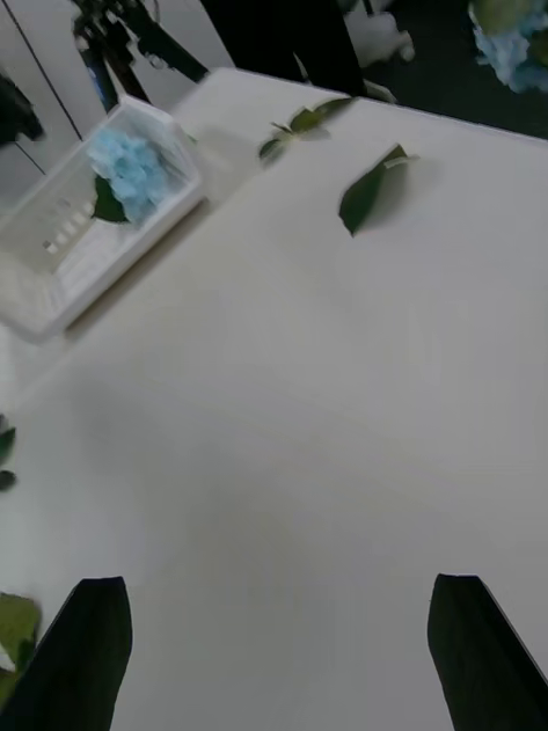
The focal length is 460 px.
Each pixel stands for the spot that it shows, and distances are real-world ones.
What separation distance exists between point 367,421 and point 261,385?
4.62 inches

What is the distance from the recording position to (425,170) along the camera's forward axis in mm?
473

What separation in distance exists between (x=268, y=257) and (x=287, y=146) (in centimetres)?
21.8

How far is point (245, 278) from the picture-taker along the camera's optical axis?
1.753 ft

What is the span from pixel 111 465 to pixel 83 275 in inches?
15.54

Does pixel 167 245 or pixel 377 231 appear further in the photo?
pixel 167 245

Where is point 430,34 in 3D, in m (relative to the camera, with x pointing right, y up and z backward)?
(0.700, 1.486, -2.023)

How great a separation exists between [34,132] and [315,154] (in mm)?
374

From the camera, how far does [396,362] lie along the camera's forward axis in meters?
0.371

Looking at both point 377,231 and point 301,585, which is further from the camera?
point 377,231

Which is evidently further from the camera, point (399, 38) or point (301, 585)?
point (399, 38)

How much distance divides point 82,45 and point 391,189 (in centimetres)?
86.0

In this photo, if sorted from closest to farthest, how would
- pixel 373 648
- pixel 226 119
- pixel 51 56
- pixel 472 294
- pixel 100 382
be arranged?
1. pixel 373 648
2. pixel 472 294
3. pixel 100 382
4. pixel 226 119
5. pixel 51 56

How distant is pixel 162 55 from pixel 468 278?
0.902m

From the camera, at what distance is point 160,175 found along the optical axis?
73.5 centimetres

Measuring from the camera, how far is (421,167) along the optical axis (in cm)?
47.9

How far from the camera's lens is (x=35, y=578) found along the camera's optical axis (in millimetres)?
453

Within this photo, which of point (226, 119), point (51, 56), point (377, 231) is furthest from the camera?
point (51, 56)

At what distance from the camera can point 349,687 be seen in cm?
27.1

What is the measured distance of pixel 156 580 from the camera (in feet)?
1.242

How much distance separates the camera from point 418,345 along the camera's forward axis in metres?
0.369

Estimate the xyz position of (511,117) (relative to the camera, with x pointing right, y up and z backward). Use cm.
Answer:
(78.3, 81.9, -149.4)

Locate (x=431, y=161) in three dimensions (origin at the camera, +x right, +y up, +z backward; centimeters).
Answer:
(16.5, 21.4, -47.6)
